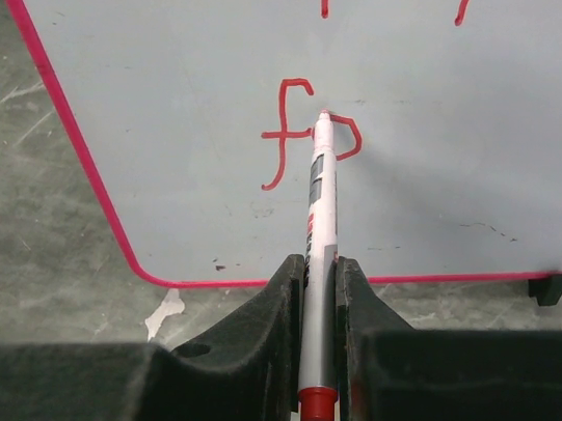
please estimate depth for the white marker at <318, 226>
Give it in cm. Leave out the unit. (Use 'missing' if it's out of view.)
Answer: 15.0
